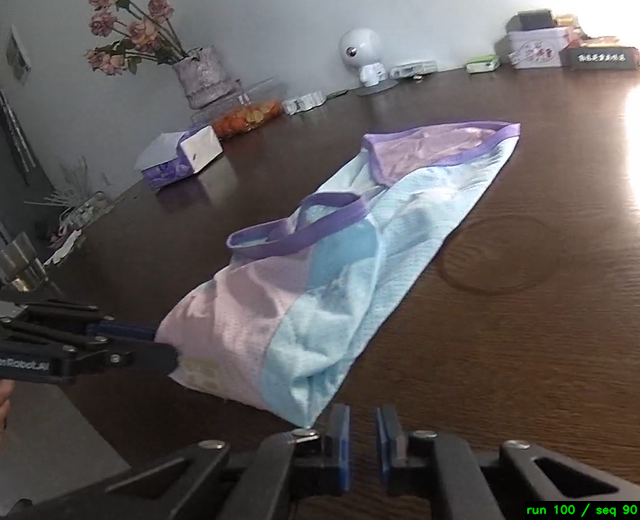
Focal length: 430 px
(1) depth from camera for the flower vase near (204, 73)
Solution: about 104 cm
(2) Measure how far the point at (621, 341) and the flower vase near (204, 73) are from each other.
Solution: about 113 cm
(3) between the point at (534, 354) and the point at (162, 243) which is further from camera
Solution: the point at (162, 243)
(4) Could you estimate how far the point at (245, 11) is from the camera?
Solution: about 94 cm
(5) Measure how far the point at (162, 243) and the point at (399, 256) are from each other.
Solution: about 37 cm
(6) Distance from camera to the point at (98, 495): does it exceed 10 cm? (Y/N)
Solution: N
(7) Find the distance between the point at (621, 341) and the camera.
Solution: about 15 cm
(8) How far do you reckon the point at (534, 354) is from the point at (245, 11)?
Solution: about 106 cm
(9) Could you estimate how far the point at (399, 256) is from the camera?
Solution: about 26 cm
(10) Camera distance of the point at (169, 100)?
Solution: about 143 cm
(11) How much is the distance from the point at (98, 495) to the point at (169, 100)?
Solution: about 159 cm
